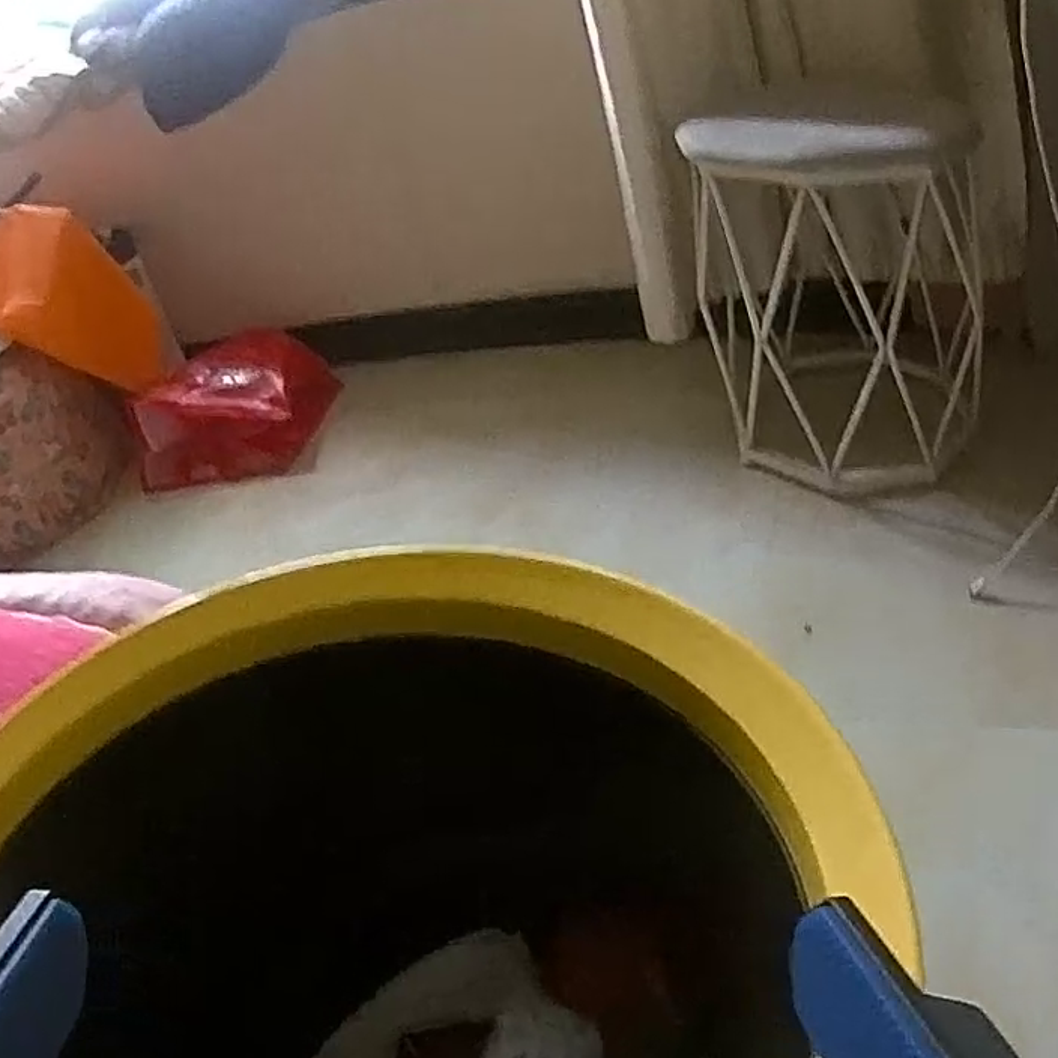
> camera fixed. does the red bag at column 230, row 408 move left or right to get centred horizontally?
right
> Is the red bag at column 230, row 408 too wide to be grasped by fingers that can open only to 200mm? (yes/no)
yes
